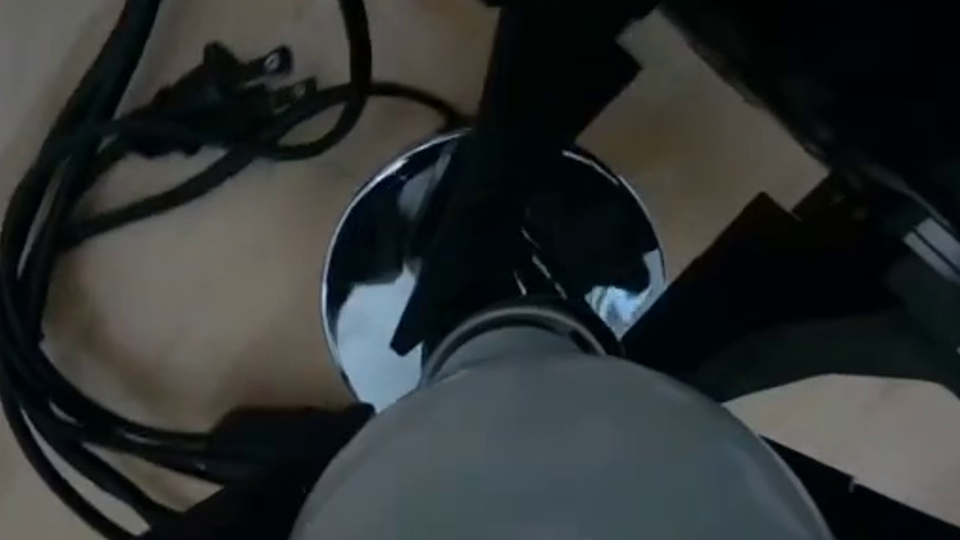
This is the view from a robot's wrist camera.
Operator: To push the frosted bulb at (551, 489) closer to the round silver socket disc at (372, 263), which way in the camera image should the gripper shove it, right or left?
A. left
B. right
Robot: A.
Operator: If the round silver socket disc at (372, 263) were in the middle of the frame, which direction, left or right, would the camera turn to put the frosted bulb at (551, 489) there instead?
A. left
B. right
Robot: B.
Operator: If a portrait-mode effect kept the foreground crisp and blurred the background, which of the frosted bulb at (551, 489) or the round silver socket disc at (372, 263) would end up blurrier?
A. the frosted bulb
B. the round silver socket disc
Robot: B.
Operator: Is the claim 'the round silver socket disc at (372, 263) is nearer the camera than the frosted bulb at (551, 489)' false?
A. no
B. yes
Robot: B.
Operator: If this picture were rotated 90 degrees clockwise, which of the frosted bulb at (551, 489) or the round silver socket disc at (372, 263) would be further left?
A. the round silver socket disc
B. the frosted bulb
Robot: B.
